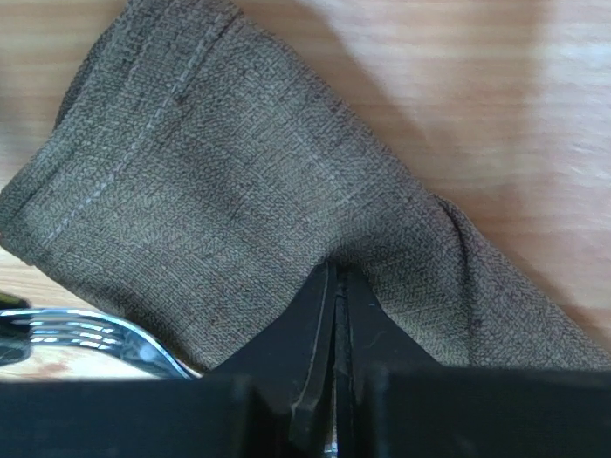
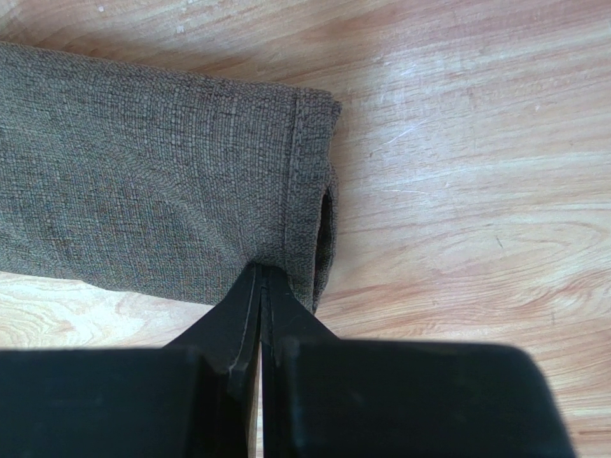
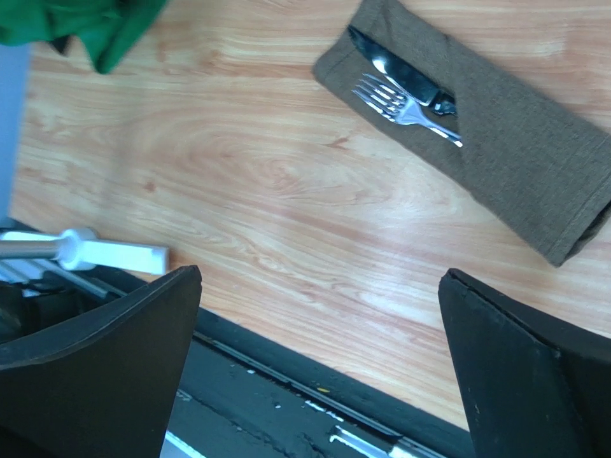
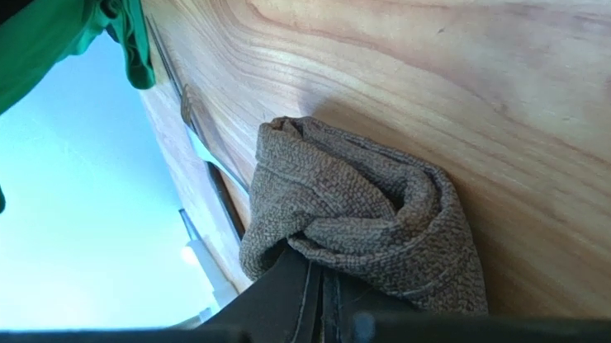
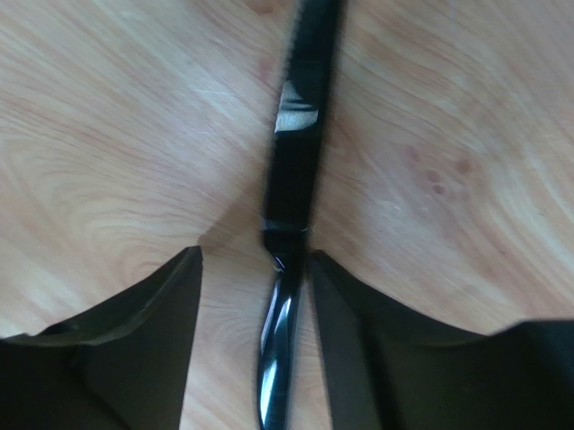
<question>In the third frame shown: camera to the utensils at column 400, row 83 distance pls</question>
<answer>About 12.9 inches</answer>
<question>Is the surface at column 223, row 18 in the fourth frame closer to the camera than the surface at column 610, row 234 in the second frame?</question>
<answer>No</answer>
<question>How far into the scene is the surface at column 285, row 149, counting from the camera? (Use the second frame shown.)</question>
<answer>About 4.4 inches</answer>
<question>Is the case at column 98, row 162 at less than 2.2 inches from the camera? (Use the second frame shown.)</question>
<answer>No</answer>
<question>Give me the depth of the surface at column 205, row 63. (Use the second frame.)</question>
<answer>About 4.8 inches</answer>
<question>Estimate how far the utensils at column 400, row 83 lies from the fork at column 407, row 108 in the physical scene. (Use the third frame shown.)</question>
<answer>About 0.8 inches</answer>
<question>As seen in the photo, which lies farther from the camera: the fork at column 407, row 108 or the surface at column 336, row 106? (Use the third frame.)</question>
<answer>The surface at column 336, row 106</answer>
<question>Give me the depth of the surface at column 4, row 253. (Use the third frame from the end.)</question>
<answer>About 18.7 inches</answer>
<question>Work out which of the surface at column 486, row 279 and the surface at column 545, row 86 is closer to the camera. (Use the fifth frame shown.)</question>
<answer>The surface at column 545, row 86</answer>
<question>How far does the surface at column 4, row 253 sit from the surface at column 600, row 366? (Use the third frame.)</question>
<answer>About 22.3 inches</answer>
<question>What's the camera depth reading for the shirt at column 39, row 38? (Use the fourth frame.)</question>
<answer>About 14.5 inches</answer>
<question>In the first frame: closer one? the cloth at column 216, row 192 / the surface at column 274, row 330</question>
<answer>The surface at column 274, row 330</answer>
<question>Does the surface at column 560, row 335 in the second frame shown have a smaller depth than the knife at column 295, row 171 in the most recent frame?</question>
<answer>No</answer>
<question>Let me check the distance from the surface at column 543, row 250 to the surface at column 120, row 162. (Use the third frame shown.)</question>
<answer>About 19.7 inches</answer>
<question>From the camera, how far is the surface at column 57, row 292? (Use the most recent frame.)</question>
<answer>About 6.3 inches</answer>
